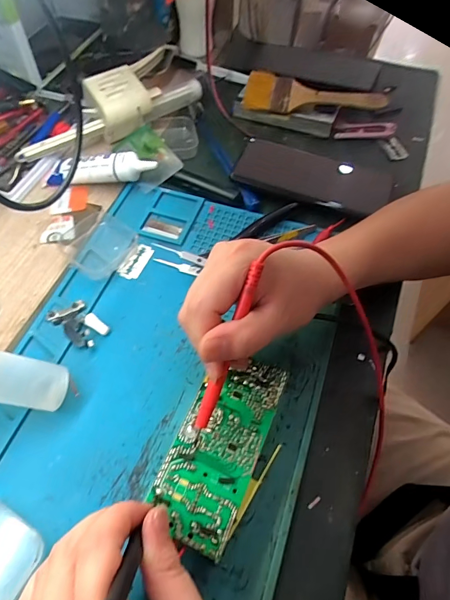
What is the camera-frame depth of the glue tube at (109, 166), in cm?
43.0
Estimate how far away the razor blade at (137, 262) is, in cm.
37.9
